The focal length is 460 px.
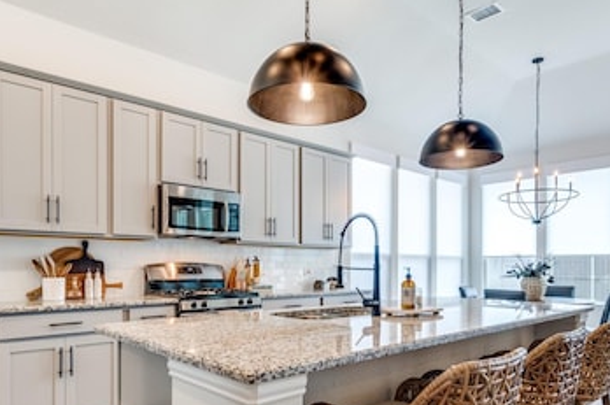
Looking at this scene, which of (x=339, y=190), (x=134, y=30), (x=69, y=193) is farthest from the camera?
(x=339, y=190)

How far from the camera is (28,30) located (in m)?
3.74

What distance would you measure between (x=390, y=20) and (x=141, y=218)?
3009mm

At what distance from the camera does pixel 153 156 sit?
3.93m

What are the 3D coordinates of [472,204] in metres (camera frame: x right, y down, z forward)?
(2.86, 0.09, 7.94)

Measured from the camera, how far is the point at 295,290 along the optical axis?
528 centimetres

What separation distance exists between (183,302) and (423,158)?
2096 millimetres

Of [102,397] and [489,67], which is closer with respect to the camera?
[102,397]

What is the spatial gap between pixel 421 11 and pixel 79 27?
3.05 metres

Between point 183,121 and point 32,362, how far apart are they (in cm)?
227

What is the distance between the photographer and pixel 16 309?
111 inches

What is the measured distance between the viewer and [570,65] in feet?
19.6

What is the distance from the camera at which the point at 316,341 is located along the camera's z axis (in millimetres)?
1488

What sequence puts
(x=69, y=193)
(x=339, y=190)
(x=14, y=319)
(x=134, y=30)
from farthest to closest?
(x=339, y=190) → (x=134, y=30) → (x=69, y=193) → (x=14, y=319)

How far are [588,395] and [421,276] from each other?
4.87 m

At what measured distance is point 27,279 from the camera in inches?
134

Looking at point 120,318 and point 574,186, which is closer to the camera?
point 120,318

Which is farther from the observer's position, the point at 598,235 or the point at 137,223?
the point at 598,235

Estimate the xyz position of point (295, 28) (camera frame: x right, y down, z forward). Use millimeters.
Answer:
(-90, -1555, 4536)

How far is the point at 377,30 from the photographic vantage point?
482 cm

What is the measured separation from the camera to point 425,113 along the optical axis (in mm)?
6300

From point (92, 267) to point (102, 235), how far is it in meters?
0.31

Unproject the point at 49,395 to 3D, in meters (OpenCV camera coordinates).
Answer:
(-1.67, 1.27, 2.86)
